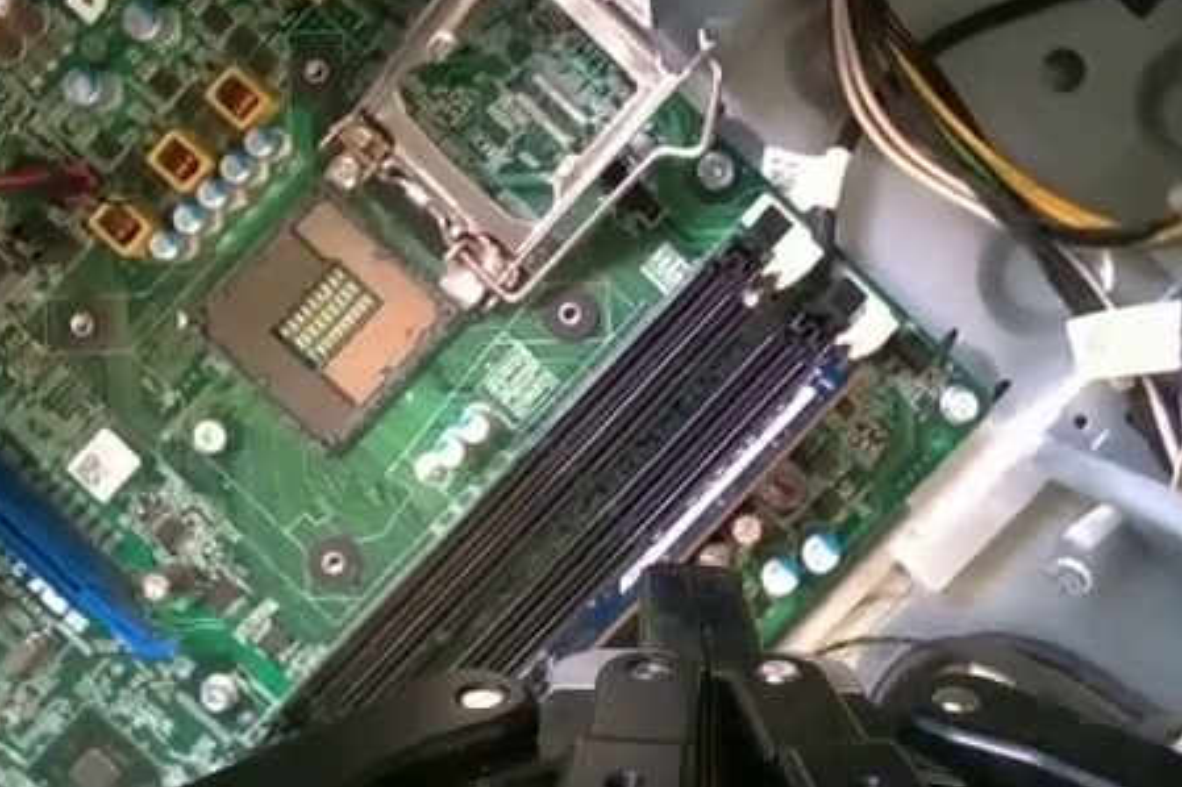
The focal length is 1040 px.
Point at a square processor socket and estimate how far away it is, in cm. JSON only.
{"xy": [319, 317], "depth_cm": 22.4}
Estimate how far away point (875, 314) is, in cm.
20.6
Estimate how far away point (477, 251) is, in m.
0.222
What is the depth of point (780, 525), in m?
0.219
